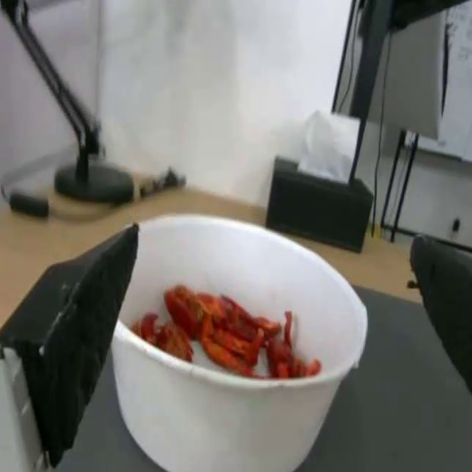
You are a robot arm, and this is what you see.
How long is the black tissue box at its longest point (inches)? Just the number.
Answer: 7.8
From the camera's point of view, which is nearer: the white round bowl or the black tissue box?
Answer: white round bowl
